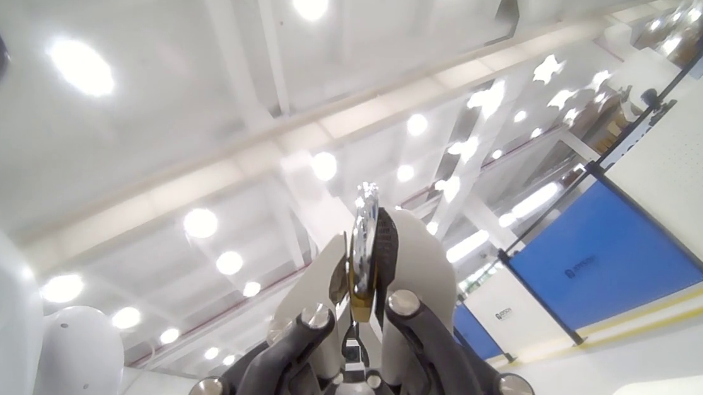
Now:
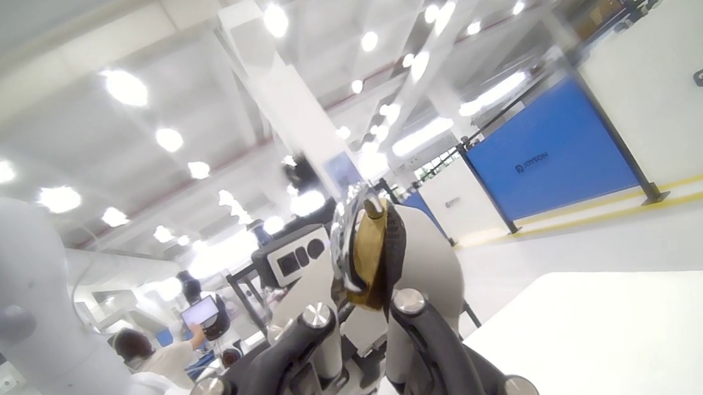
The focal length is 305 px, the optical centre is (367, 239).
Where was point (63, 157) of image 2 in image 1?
[136, 280]
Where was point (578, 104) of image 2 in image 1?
[615, 205]
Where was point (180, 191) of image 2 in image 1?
[232, 311]
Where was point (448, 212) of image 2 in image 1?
[500, 324]
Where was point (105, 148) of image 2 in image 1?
[173, 272]
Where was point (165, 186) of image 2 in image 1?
[219, 306]
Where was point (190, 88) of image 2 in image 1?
[251, 220]
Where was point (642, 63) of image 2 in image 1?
[669, 161]
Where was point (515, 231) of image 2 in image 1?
[580, 342]
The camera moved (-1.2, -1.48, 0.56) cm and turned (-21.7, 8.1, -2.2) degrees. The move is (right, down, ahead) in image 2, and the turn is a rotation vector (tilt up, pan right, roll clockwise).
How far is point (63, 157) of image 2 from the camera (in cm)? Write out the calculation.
Same point in image 1: (136, 280)
Lens distortion: too large to triangulate
Depth by eye ≈ 298.1 cm
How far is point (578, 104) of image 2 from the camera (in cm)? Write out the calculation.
Same point in image 1: (615, 205)
Lens distortion: too large to triangulate
Depth by eye ≈ 212.8 cm
